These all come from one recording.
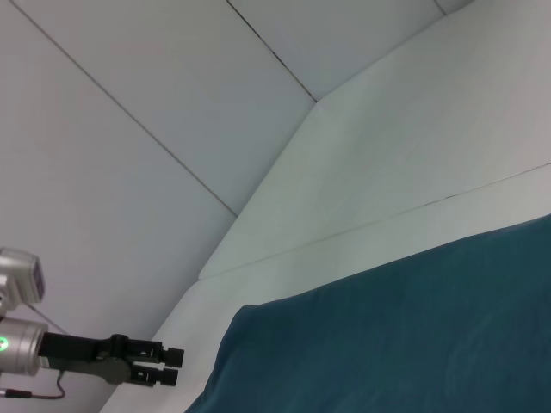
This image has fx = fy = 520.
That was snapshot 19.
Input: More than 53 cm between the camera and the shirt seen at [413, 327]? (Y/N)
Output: N.
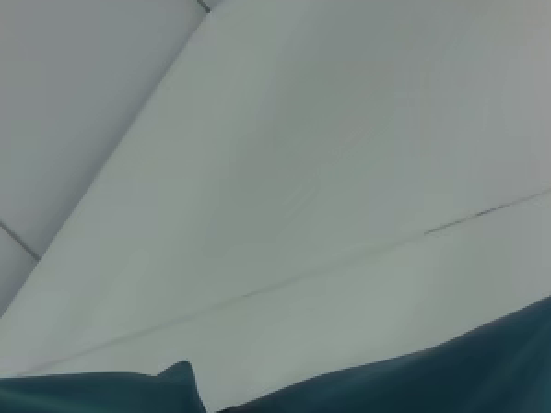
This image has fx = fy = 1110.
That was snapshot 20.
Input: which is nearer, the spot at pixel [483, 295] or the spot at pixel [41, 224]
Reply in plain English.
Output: The spot at pixel [483, 295] is closest.
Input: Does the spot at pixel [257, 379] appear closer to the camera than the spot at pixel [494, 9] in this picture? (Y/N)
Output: Y.
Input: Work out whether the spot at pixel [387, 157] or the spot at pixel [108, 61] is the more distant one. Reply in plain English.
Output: The spot at pixel [108, 61] lies farther out.
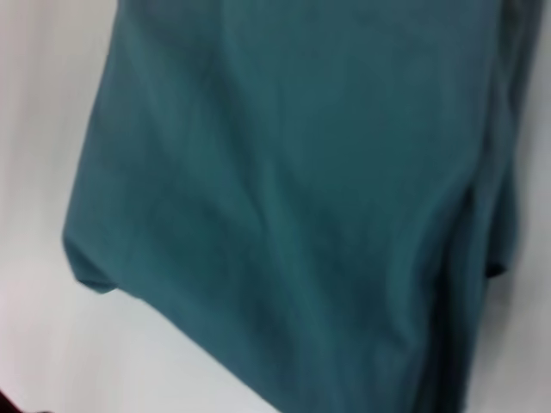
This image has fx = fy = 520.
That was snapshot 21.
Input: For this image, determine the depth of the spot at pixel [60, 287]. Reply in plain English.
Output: 43.3 cm, roughly.
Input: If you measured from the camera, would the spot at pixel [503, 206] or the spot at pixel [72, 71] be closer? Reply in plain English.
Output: That would be the spot at pixel [503, 206].
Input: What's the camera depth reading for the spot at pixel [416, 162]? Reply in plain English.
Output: Roughly 22.7 cm.
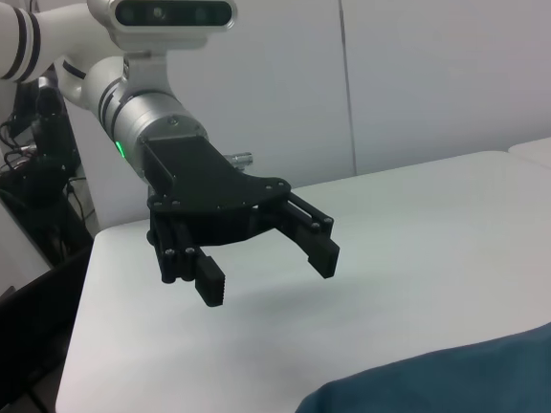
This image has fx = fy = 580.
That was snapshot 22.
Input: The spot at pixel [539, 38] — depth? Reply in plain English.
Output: The depth is 89.4 cm.
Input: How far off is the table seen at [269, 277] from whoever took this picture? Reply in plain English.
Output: I'd say 60.8 cm.
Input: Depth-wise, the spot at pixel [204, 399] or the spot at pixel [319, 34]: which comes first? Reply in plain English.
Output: The spot at pixel [204, 399] is in front.
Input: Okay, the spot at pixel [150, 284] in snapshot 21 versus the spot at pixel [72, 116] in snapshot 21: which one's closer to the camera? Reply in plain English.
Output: That would be the spot at pixel [150, 284] in snapshot 21.
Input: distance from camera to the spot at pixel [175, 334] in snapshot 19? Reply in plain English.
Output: Somewhere near 89.3 cm.
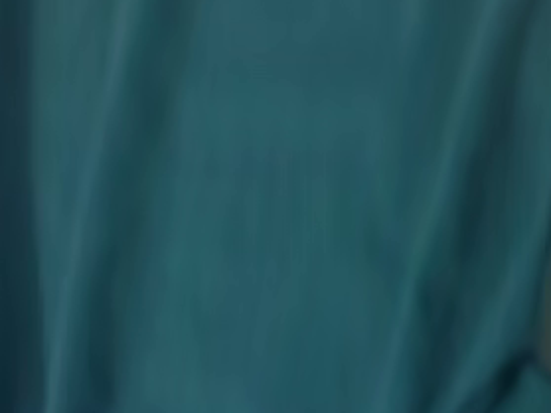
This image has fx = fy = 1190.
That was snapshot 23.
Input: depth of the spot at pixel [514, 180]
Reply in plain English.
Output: The depth is 27.5 cm.
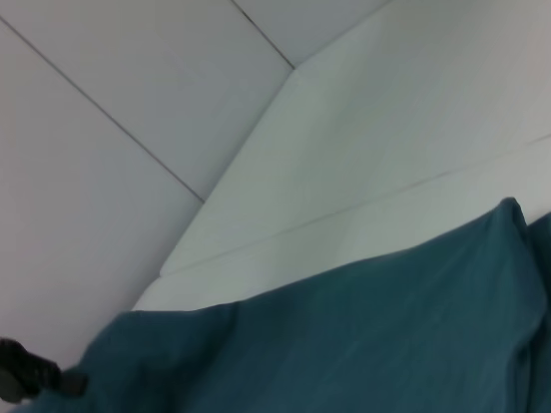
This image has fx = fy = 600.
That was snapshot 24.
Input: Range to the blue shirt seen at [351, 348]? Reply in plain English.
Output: About 45.5 cm from the camera.
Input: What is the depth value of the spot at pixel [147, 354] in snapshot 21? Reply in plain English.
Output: 35.0 cm.
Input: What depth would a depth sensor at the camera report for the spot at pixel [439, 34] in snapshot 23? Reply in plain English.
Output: Maybe 29.8 cm.
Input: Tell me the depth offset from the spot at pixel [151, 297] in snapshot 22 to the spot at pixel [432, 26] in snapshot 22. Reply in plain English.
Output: The spot at pixel [432, 26] in snapshot 22 is farther by 27.1 cm.
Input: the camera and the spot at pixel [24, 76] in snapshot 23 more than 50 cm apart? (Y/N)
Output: N.
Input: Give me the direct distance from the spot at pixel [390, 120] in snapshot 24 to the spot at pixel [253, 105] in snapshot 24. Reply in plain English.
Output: ~54.8 cm
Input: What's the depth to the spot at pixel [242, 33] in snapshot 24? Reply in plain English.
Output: Around 124.4 cm.
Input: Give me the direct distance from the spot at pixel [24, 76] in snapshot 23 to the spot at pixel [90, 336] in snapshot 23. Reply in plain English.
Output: Somewhere around 10.5 cm.
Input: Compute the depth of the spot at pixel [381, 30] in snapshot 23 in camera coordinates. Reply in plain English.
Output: 31.2 cm from the camera.
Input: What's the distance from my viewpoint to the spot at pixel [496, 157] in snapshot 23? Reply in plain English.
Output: It's 28.0 cm away.
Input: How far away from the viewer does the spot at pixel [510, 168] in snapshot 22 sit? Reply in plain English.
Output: Roughly 79.1 cm.
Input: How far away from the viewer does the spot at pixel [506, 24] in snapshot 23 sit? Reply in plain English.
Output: 28.5 cm or so.
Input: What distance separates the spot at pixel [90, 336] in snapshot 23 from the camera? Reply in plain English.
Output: That's 36.6 cm.
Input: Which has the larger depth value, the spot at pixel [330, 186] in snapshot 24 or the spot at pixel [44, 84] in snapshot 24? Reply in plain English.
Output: The spot at pixel [44, 84] in snapshot 24 is the more distant one.
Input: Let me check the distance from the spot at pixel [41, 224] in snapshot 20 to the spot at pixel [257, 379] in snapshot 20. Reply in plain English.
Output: I'd say 59.4 cm.
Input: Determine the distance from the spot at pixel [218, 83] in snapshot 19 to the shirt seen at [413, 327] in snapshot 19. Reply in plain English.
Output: The distance is about 87.2 cm.
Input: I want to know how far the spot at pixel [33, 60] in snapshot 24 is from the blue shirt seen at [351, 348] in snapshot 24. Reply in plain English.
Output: Roughly 80.6 cm in a straight line.
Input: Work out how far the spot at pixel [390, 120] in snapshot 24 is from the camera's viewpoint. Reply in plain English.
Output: I'd estimate 73.3 cm.
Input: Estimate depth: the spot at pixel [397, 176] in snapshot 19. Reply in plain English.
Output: The spot at pixel [397, 176] in snapshot 19 sits about 67.1 cm away.
